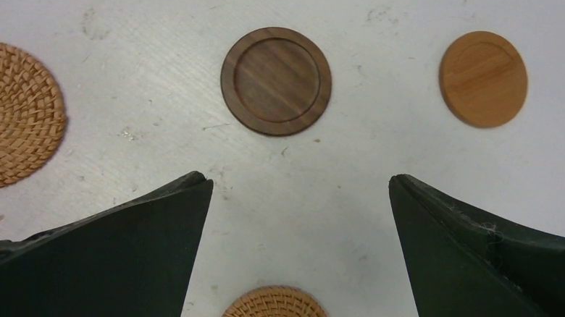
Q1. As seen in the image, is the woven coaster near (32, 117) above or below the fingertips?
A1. above

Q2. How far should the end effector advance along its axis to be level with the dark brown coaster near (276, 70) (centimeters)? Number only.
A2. 12.6

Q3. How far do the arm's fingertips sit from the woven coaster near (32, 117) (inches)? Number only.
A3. 8.2

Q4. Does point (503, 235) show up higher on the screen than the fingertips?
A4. no

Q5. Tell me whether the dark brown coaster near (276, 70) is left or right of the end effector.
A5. left

